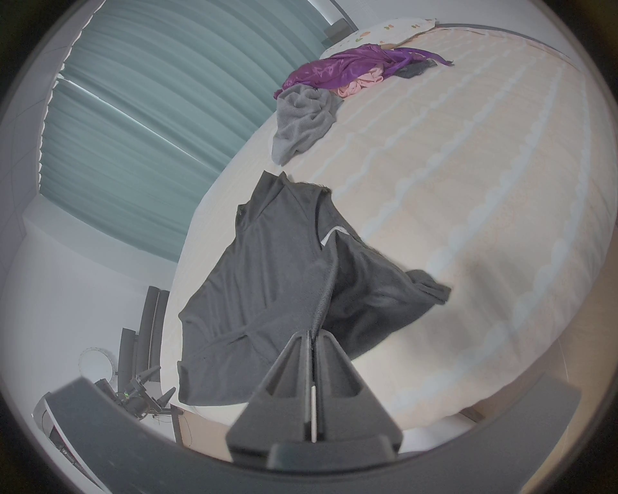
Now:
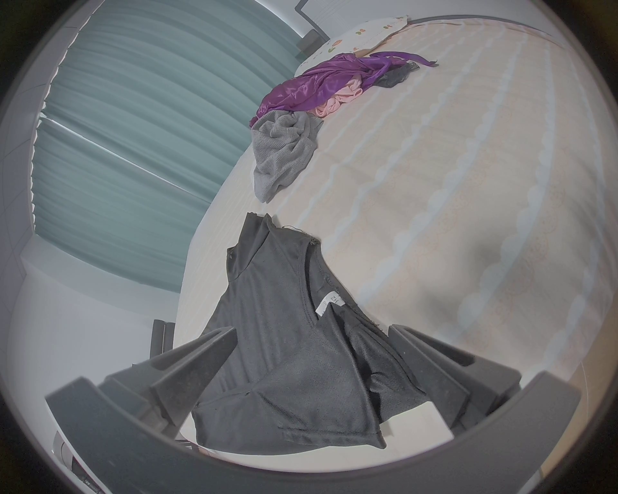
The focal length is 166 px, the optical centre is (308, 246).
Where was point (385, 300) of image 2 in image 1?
[386, 232]
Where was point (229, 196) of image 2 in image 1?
[241, 165]
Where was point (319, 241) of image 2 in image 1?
[330, 190]
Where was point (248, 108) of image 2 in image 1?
[267, 85]
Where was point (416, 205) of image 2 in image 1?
[417, 162]
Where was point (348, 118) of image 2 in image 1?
[366, 100]
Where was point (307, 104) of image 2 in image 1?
[331, 83]
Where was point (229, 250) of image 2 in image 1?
[240, 206]
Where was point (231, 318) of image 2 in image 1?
[235, 266]
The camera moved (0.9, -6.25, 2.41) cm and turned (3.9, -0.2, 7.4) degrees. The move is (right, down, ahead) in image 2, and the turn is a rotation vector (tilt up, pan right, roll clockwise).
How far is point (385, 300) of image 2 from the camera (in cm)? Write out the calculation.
Match in image 1: (386, 232)
Lens distortion: too large to triangulate
Estimated depth ≈ 13.8 cm
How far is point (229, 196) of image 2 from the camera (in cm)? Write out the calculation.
Match in image 1: (241, 165)
Lens distortion: too large to triangulate
Estimated depth ≈ 71.5 cm
